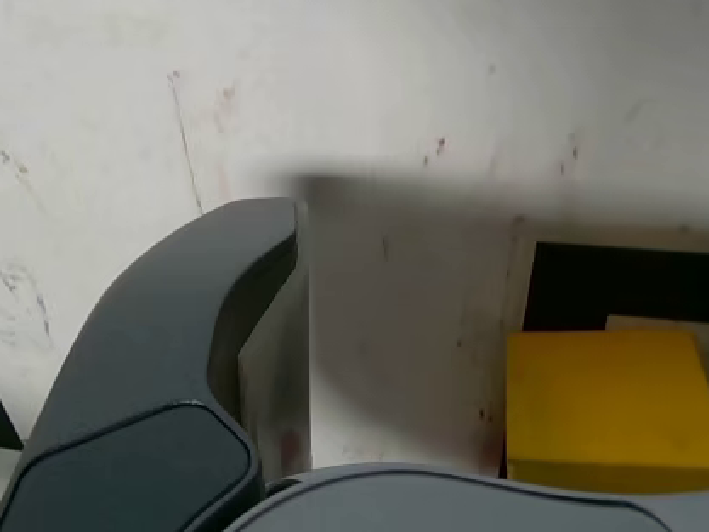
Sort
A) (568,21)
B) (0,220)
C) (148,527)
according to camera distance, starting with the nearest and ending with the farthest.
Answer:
(148,527) → (568,21) → (0,220)

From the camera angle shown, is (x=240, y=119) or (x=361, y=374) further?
(x=361, y=374)

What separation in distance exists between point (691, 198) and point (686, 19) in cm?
3.5

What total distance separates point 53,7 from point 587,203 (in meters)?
0.119

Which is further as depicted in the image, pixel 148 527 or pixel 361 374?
pixel 361 374

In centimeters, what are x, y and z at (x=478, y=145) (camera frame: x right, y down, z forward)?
(2.5, -2.4, 13.9)

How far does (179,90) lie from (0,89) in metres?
0.046

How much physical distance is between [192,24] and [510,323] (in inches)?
3.88

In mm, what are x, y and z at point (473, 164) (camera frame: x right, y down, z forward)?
(24, -21, 141)

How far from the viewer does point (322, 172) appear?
0.487 ft

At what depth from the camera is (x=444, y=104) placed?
13.5 cm

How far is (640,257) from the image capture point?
0.146 m

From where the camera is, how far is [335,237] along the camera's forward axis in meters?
0.158

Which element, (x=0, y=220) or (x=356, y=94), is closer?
(x=356, y=94)

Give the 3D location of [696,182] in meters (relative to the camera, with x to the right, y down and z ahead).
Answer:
(0.065, -0.016, 0.135)

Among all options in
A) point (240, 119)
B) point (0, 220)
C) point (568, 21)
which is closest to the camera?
point (568, 21)

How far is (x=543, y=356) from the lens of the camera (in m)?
0.152

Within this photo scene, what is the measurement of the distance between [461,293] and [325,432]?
0.221 feet

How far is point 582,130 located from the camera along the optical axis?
0.437ft

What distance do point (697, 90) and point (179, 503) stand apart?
113 millimetres

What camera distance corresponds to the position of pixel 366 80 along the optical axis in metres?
0.135

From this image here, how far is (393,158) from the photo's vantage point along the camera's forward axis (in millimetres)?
144

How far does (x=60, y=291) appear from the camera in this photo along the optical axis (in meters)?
0.187
